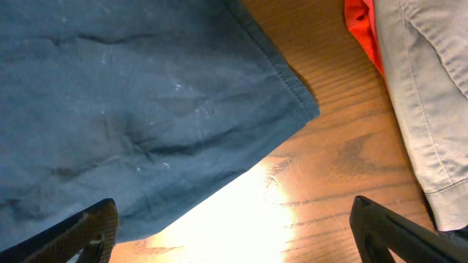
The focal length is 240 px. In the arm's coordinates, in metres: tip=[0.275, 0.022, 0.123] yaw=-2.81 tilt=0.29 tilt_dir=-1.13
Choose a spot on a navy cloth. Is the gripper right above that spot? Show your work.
Navy cloth: at (155, 97)
Going straight down, the gripper lands at: (237, 147)
Gap right in the image ≈ -0.078 m
Gap up in the image ≈ 0.047 m
Image right, in the arm's axes = (cos(yaw), sin(yaw)) = (cos(-2.81), sin(-2.81)) = (-0.946, -0.326)
Image up, in the arm's axes = (-sin(yaw), cos(yaw)) = (0.326, -0.946)
Move = gap right × image right + gap up × image up = -0.078 × (-0.946, -0.326) + 0.047 × (0.326, -0.946) = (0.089, -0.019) m
Goal = tip + move = (0.275, 0.022) + (0.089, -0.019) = (0.364, 0.003) m
Distance to move = √(0.089² + (-0.019)²) = 0.091 m
Lined up (within 0.02 m)? 0.091 ≥ 0.02, so no
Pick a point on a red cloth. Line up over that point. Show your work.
Red cloth: at (360, 18)
Going straight down, the gripper lands at: (237, 147)
Gap right in the image ≈ 0.103 m
Gap up in the image ≈ 0.114 m
Image right, in the arm's axes = (cos(yaw), sin(yaw)) = (cos(-2.81), sin(-2.81)) = (-0.946, -0.326)
Image up, in the arm's axes = (-sin(yaw), cos(yaw)) = (0.326, -0.946)
Move = gap right × image right + gap up × image up = 0.103 × (-0.946, -0.326) + 0.114 × (0.326, -0.946) = (-0.060, -0.141) m
Goal = tip + move = (0.275, 0.022) + (-0.060, -0.141) = (0.215, -0.119) m
Distance to move = √((-0.060)² + (-0.141)²) = 0.153 m
Lined up before the move (within 0.02 m)? 0.153 ≥ 0.02, so no
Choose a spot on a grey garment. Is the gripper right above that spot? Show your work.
Grey garment: at (421, 25)
Going straight down, the gripper lands at: (237, 147)
Gap right in the image ≈ 0.144 m
Gap up in the image ≈ 0.104 m
Image right, in the arm's axes = (cos(yaw), sin(yaw)) = (cos(-2.81), sin(-2.81)) = (-0.946, -0.326)
Image up, in the arm's axes = (-sin(yaw), cos(yaw)) = (0.326, -0.946)
Move = gap right × image right + gap up × image up = 0.144 × (-0.946, -0.326) + 0.104 × (0.326, -0.946) = (-0.102, -0.145) m
Goal = tip + move = (0.275, 0.022) + (-0.102, -0.145) = (0.173, -0.123) m
Distance to move = √((-0.102)² + (-0.145)²) = 0.177 m
Lined up (within 0.02 m)? 0.177 ≥ 0.02, so no
